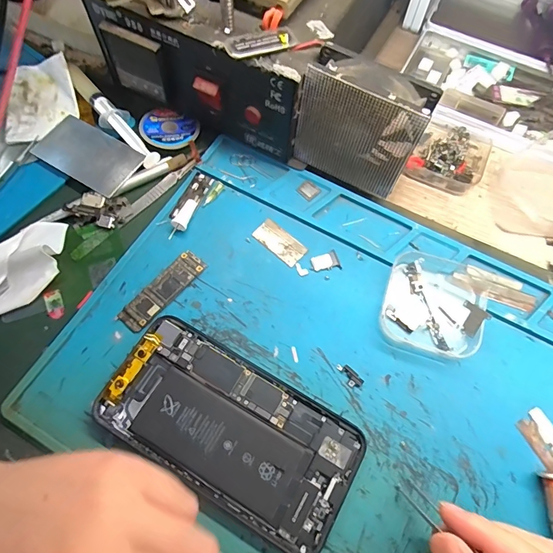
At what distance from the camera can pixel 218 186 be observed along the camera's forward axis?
30.4 cm

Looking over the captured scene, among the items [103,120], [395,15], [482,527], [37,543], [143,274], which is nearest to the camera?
[37,543]

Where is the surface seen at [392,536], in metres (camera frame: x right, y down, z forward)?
(0.063, 0.142, 0.219)

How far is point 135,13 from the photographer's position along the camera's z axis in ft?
0.83

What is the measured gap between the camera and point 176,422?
0.764 feet

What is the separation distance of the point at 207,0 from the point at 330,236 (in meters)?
0.18

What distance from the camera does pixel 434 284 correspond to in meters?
0.28

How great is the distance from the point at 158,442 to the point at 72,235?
0.511 ft

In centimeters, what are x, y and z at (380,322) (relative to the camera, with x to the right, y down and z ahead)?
(6.9, 3.1, 26.6)

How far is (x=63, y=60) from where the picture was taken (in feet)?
1.04

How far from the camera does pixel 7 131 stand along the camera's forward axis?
306 millimetres

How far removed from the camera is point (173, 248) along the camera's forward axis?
280mm

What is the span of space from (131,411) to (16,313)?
0.10 meters

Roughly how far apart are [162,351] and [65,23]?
298 mm

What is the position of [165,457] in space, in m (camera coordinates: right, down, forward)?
(-0.063, 0.102, 0.226)

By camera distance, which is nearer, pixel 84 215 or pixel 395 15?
pixel 84 215

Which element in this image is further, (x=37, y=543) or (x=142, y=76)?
(x=142, y=76)

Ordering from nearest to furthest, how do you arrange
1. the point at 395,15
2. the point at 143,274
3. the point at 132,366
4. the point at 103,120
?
1. the point at 132,366
2. the point at 143,274
3. the point at 103,120
4. the point at 395,15

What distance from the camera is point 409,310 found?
26.8 cm

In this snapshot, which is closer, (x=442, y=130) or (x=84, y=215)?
(x=84, y=215)

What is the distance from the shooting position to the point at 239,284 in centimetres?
27.5

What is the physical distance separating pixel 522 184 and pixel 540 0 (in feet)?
0.75

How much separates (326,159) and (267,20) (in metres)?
0.10
